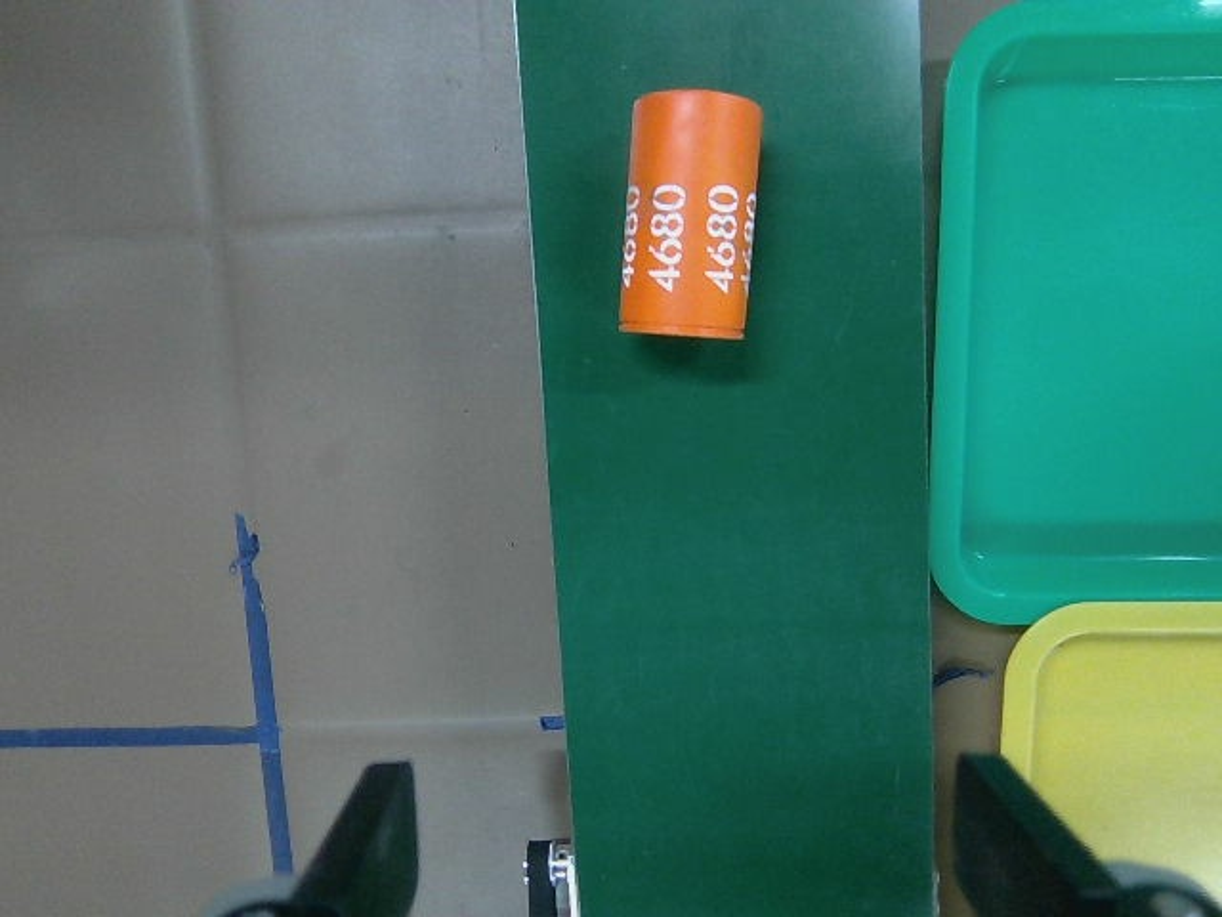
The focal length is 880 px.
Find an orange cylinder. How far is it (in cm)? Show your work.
Location: (694, 163)
Endpoints: (681, 335), (699, 90)
Apparent size = √((699 − 681)² + (335 − 90)²) = 246 px
Actual size ≈ 8.2 cm
Depth = focal length × actual size / apparent size = 880 × 8.2 / 246 = 29.3 cm
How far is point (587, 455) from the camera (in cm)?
34.6
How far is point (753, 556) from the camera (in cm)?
35.1
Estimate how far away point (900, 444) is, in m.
0.344
